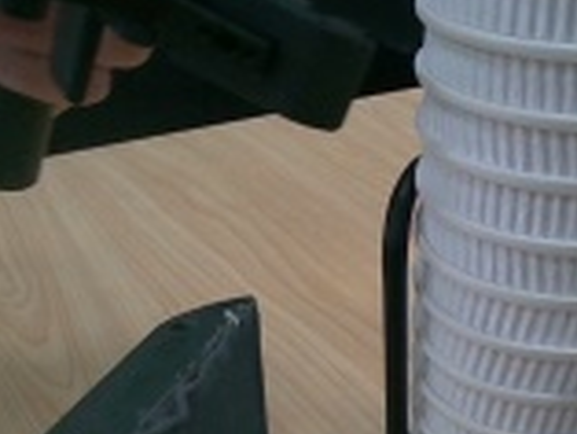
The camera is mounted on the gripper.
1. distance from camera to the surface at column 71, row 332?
399 mm
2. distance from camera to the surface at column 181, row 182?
546 mm
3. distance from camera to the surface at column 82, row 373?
369 mm
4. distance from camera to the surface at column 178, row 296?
421 mm
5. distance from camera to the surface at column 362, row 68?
179 mm
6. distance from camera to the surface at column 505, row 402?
200 mm
